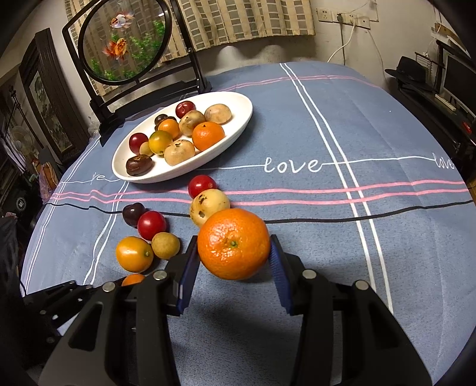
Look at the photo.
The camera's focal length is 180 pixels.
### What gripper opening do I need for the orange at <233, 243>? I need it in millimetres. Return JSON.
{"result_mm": 42}

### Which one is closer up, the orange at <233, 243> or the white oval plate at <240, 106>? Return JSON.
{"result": "orange"}

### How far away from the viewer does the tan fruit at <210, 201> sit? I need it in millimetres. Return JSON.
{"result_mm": 153}

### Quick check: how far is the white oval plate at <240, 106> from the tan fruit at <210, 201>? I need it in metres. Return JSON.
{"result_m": 0.205}

